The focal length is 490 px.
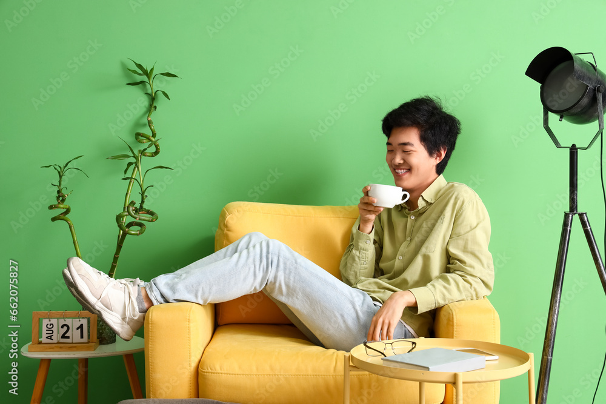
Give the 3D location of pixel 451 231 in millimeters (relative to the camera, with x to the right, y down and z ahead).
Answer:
(508, 102, 1680)

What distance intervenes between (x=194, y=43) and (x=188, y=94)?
0.23 m

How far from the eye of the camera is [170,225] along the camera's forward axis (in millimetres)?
2189

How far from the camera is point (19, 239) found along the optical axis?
7.10 ft

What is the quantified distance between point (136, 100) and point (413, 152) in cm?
124

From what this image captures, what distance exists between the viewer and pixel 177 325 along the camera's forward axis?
4.64 feet

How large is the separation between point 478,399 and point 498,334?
0.19 meters

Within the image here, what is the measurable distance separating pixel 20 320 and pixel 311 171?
4.77 ft

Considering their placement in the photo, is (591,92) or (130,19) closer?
(591,92)

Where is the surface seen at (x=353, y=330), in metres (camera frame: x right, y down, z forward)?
(0.16, 0.40, 1.54)

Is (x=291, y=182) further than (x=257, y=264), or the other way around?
(x=291, y=182)

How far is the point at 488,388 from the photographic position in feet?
4.66

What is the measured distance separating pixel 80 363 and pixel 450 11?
2.11 meters

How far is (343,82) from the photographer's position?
7.16 ft

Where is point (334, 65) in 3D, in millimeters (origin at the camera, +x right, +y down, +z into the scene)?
(142, -607, 2182)

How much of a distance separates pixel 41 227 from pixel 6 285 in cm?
30

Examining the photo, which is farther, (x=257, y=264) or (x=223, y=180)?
(x=223, y=180)

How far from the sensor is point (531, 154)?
2.14 meters

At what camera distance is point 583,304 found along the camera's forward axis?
210 centimetres

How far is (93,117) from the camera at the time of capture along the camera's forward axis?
2174mm

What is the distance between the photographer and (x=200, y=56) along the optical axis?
85.7 inches
